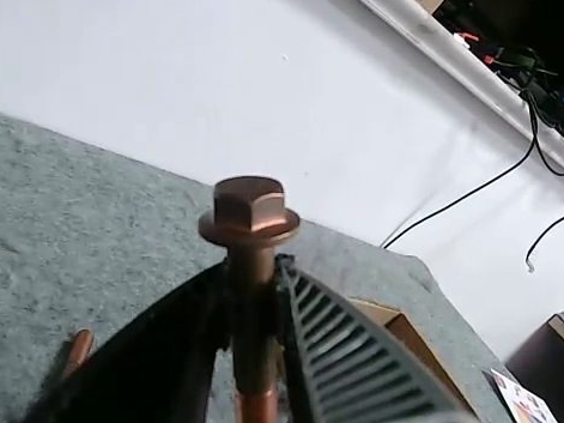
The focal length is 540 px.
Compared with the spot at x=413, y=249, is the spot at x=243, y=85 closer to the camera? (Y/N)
Y
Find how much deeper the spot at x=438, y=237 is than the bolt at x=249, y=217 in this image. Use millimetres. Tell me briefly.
The gap is 764 mm.
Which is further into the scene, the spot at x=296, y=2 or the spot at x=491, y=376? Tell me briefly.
I think the spot at x=491, y=376.
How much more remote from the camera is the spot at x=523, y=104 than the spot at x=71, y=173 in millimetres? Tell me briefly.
Roughly 360 mm farther from the camera.
